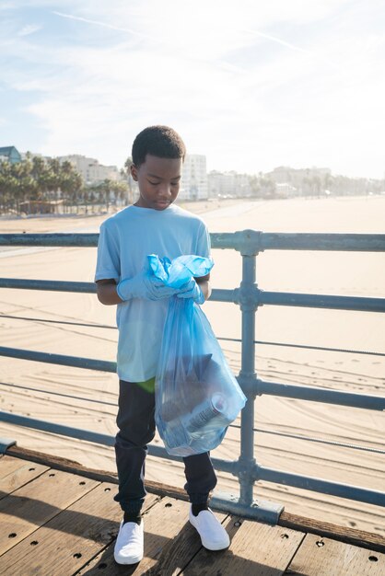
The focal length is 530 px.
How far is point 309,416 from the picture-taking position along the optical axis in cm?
535

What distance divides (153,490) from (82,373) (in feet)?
14.3

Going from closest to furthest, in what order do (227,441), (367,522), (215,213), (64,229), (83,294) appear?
(367,522)
(227,441)
(83,294)
(64,229)
(215,213)

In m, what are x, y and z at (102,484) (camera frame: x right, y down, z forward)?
(-0.43, 0.93, 2.53)

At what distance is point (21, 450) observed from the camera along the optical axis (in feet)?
9.57

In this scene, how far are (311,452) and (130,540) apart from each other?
9.88ft

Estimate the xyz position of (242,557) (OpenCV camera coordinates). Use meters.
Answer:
(0.19, 0.99, 1.97)

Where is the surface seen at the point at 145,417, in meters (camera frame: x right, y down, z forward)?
(-0.17, 0.48, 1.99)

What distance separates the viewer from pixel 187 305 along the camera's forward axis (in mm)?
1809

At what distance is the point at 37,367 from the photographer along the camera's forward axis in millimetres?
6902

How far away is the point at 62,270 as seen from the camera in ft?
54.4

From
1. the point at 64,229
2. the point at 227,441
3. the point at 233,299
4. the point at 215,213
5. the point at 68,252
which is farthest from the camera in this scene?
the point at 215,213

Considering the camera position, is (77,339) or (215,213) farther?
(215,213)

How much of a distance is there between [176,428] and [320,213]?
168 ft

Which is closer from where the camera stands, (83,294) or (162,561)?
(162,561)

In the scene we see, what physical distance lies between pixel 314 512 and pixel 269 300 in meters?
2.32

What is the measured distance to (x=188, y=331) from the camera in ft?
5.84

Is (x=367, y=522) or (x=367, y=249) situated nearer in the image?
(x=367, y=249)

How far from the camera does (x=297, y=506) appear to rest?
12.5 feet

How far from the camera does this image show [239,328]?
370 inches

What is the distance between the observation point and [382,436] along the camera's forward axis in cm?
484

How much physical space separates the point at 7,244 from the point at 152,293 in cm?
127

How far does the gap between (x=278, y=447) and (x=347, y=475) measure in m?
0.69
